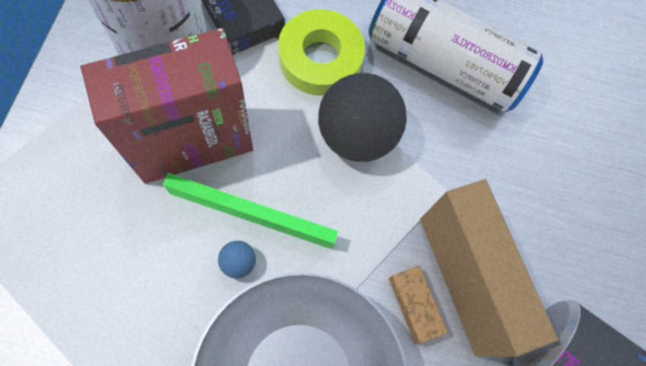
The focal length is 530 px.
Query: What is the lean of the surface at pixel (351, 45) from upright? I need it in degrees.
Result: 90
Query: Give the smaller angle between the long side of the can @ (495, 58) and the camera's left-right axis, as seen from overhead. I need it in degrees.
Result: 30
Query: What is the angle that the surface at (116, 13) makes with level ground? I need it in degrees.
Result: 90
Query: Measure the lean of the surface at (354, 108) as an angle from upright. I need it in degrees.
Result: 67
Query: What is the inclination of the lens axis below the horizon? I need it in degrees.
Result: 72
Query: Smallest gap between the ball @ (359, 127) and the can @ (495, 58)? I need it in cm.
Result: 4.0
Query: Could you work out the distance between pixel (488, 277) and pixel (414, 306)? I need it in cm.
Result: 6.9
